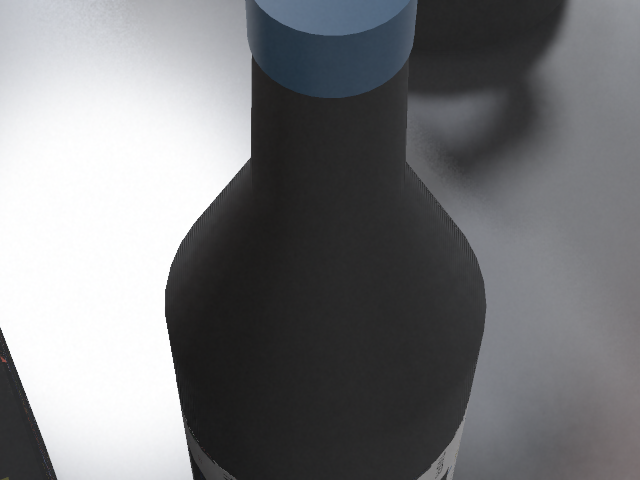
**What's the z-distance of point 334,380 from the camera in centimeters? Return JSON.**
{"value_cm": 31.7}

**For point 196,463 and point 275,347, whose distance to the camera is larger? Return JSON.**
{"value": "point 196,463"}

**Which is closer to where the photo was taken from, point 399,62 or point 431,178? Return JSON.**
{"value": "point 399,62"}

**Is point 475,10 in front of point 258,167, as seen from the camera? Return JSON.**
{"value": false}

